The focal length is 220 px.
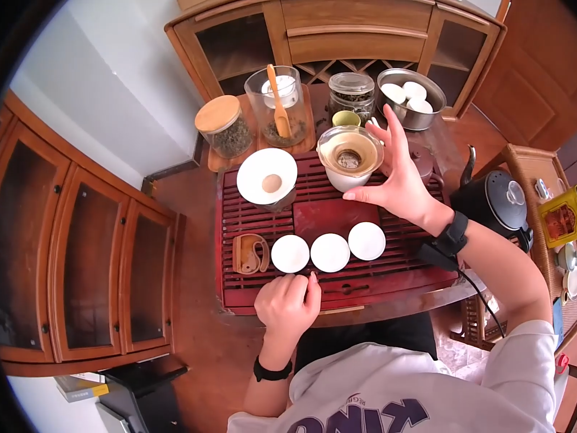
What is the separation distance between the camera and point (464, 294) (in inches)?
12.43

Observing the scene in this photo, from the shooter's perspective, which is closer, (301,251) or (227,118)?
(301,251)

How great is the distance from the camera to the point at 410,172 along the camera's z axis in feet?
0.79

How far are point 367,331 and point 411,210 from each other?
33.3 cm

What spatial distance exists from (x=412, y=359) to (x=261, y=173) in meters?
0.41

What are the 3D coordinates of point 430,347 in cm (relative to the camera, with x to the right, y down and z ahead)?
(33.7, 31.2, 38.3)

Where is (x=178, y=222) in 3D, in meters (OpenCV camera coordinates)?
(-0.638, 0.026, 1.170)

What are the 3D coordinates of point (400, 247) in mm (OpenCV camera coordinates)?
(181, 49, 325)

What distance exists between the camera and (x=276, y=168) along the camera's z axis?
31.8cm

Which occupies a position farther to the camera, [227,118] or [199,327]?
[199,327]

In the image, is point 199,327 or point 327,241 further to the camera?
point 199,327

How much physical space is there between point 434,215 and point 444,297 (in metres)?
0.21

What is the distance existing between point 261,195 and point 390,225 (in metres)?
0.21

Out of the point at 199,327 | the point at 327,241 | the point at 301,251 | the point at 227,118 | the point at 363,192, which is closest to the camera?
the point at 363,192

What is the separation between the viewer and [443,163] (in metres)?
0.41

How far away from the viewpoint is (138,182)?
1255mm

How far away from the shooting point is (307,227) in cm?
36.0

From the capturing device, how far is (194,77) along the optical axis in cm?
75.8

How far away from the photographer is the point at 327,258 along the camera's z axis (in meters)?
0.29

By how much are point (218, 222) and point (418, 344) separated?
52.0cm

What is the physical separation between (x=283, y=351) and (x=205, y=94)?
987 millimetres

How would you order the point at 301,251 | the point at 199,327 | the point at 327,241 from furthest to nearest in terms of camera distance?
the point at 199,327
the point at 301,251
the point at 327,241

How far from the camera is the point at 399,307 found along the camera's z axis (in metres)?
0.33
